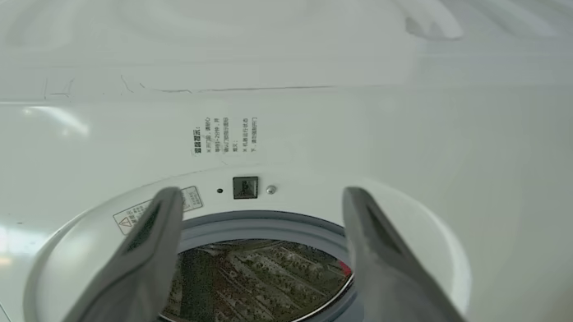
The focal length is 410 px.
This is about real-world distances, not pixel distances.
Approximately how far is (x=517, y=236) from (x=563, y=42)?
0.192 meters

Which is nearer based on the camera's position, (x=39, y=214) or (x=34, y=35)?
(x=39, y=214)

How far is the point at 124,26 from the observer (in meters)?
0.394

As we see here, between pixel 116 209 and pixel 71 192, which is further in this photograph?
pixel 116 209

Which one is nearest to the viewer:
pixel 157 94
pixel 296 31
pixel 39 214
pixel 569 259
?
pixel 157 94

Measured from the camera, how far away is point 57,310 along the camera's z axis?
40.8 cm

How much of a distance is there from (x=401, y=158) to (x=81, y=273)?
322 millimetres

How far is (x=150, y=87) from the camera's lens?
0.916ft

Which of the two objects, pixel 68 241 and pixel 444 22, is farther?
pixel 444 22

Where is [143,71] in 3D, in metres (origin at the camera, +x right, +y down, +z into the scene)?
(-0.109, -0.069, 0.303)

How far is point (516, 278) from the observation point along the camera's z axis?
454 millimetres

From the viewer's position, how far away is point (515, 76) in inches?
12.64

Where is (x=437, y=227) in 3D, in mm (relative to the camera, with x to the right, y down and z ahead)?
(144, 64, 394)

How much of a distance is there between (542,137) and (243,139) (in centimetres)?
24.6

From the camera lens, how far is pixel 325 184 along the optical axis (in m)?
0.364

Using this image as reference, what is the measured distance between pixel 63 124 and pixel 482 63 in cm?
32.9

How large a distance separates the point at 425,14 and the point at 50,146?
0.412 metres

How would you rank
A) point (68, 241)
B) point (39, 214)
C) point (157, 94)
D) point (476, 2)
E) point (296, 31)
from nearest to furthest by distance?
point (157, 94) < point (39, 214) < point (68, 241) < point (296, 31) < point (476, 2)

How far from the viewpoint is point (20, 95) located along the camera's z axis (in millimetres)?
264

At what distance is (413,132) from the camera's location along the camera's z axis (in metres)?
0.323

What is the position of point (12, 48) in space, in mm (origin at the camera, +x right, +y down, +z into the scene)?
(-237, -98, 333)

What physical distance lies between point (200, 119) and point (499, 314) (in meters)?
0.435

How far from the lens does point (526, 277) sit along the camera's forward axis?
1.493ft
